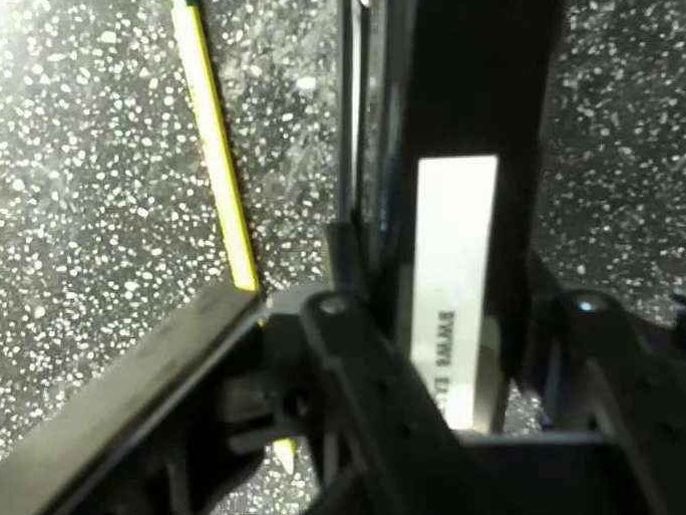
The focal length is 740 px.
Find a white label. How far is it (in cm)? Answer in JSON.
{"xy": [455, 178], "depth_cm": 12.2}
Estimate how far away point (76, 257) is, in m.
0.231
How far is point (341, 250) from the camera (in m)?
0.151
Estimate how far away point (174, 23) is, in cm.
20.9
